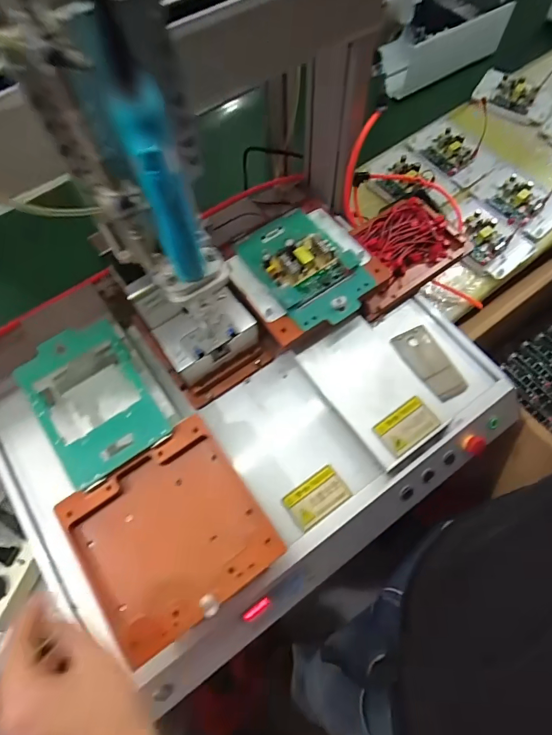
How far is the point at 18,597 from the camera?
0.597 meters

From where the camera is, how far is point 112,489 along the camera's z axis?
0.490 metres

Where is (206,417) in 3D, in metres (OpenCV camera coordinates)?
(-0.099, 0.071, 0.582)

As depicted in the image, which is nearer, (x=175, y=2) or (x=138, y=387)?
(x=175, y=2)

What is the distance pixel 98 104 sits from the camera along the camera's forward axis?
0.264 m

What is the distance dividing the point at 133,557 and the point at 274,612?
18.8 cm

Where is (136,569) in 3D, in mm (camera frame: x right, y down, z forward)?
(-159, 230, 466)

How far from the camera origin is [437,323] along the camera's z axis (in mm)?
629

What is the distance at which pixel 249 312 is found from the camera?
0.562m

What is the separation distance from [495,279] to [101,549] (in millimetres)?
809

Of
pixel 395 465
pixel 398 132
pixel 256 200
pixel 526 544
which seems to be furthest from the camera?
pixel 398 132

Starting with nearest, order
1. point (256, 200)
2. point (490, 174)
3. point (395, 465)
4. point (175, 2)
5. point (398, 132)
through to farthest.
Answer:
point (175, 2) < point (395, 465) < point (256, 200) < point (490, 174) < point (398, 132)

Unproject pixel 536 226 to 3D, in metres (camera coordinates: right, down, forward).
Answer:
(0.544, -0.295, 0.845)

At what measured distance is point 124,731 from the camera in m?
0.292

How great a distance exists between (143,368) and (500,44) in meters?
1.181

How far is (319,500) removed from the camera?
0.533m

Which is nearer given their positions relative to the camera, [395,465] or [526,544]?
[526,544]

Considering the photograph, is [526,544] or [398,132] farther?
[398,132]

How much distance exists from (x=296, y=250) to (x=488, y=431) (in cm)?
37.2

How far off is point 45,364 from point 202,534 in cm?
30.5

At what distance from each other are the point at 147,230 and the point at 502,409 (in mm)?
513

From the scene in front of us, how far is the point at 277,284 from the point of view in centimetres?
58.4

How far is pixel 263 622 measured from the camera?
0.500 meters
